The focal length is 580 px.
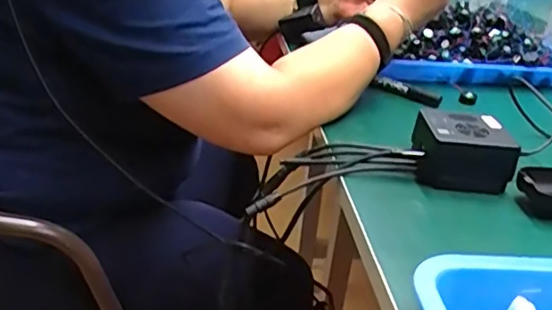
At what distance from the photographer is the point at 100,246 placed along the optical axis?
809 mm

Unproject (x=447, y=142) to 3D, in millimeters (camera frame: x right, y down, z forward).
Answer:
(149, -10, 503)

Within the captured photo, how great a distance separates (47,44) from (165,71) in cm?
12.4

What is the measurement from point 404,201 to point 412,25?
28.6cm

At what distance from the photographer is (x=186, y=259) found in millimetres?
705

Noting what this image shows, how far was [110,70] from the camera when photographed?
644mm

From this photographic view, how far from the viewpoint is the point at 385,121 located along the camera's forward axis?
2.201 feet

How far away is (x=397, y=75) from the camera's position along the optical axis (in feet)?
2.558

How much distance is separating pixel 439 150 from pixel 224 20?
246mm

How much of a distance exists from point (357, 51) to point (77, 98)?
1.110ft

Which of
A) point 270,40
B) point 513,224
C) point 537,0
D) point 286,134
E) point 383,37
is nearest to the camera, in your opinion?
point 513,224

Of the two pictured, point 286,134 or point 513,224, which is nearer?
point 513,224

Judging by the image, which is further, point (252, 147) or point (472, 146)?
point (252, 147)

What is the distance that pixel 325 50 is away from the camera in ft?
2.062

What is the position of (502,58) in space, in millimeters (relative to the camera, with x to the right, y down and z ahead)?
(312, -133, 795)

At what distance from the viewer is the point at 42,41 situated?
0.598m

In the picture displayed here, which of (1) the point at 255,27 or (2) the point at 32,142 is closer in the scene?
(2) the point at 32,142

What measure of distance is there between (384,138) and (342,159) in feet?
0.394

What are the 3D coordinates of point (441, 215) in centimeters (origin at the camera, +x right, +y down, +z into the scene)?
(13.8, 5.0, 48.3)

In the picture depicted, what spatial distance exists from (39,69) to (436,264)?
492mm

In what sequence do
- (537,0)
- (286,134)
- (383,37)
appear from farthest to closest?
(537,0) → (383,37) → (286,134)

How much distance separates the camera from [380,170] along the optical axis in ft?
1.727

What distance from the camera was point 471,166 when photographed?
51.1 centimetres
